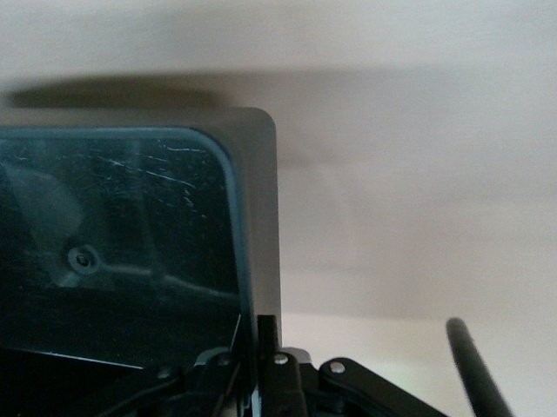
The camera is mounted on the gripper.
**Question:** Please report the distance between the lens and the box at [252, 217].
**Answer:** 12.3 centimetres.

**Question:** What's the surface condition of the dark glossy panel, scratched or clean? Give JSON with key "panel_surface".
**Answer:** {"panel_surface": "scratched"}

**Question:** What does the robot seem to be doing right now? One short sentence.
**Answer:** The gripper seems to be at or right next to a dark, round-cornered box-like object, maybe to grasp or move it.

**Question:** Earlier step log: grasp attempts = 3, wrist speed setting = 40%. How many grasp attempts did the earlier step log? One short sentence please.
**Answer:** The earlier step logged 3 grasp attempts.

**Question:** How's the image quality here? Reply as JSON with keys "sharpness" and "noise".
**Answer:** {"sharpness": "soft", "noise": "grainy"}

